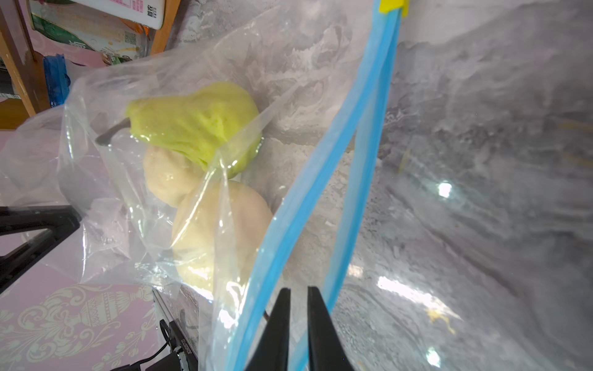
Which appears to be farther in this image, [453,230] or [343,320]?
[343,320]

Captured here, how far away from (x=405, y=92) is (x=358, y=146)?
0.032m

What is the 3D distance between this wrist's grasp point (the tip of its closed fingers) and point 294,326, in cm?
9.9

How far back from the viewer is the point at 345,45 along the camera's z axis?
0.379 feet

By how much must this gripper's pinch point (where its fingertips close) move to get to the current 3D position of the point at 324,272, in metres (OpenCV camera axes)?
(0.018, 0.007, 0.049)

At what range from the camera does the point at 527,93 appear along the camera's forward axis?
2.80 inches

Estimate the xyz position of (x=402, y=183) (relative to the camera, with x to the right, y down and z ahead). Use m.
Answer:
(0.052, 0.001, 0.102)

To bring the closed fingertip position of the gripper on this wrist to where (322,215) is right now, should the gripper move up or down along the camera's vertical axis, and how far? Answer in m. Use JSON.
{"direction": "up", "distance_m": 0.030}

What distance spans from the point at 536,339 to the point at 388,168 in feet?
0.258

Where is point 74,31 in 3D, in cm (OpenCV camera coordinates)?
(-28.9, -18.1, 26.9)

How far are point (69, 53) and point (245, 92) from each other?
0.434m

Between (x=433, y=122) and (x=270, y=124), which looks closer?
(x=433, y=122)

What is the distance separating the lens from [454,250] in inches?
3.57

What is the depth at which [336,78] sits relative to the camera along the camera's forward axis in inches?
4.79

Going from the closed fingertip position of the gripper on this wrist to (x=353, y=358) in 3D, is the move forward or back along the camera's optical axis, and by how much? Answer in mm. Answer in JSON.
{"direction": "forward", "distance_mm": 39}

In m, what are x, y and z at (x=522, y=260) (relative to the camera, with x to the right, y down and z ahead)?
(0.083, 0.027, 0.076)

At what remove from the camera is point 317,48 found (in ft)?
0.420

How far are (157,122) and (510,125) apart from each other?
18.6 cm

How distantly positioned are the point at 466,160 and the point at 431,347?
0.085 m

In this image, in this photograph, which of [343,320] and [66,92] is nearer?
[343,320]

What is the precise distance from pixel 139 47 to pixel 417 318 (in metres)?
0.446

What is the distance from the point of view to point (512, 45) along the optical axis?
7.2 cm

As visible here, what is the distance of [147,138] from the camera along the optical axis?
0.143 m

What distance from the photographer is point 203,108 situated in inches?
5.77

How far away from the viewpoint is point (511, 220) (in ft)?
0.253

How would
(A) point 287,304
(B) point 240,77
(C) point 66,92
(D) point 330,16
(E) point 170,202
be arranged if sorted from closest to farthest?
(A) point 287,304 → (D) point 330,16 → (E) point 170,202 → (B) point 240,77 → (C) point 66,92

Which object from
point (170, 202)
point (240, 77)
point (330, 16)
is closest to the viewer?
point (330, 16)
